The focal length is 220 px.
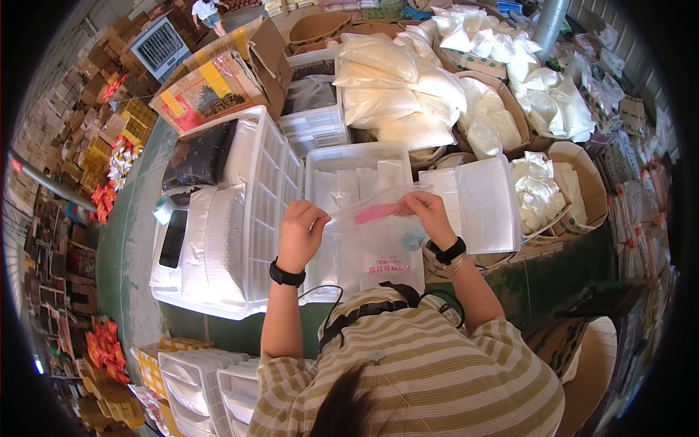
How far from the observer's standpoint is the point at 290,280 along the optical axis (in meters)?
0.353

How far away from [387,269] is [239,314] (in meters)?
0.442

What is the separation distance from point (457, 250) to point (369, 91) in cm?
68.9

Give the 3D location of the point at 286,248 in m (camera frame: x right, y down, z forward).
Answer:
(-0.092, 0.051, 0.346)

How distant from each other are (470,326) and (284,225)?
38.1 cm

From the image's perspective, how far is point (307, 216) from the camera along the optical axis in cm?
35.1

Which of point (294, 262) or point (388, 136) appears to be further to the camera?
point (388, 136)

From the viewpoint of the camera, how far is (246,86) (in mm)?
588

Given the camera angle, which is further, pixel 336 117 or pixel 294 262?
pixel 336 117

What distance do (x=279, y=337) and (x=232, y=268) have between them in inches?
7.06

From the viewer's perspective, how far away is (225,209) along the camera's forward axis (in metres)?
0.452

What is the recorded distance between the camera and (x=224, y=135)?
0.526 meters

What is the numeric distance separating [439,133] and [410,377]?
0.939 m

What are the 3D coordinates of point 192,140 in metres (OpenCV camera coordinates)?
(-0.447, -0.222, 0.520)

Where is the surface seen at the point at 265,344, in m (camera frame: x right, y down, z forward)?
(-0.142, 0.231, 0.336)

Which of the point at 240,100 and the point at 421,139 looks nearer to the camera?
the point at 240,100

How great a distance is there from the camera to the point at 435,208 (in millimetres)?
371

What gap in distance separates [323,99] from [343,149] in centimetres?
23.0

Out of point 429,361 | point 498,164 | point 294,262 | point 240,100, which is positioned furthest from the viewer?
point 498,164

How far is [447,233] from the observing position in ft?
1.212

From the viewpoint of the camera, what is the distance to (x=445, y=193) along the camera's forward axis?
0.914 meters

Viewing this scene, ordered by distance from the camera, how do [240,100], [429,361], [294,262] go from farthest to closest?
[240,100] → [294,262] → [429,361]

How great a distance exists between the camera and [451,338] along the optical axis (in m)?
0.217
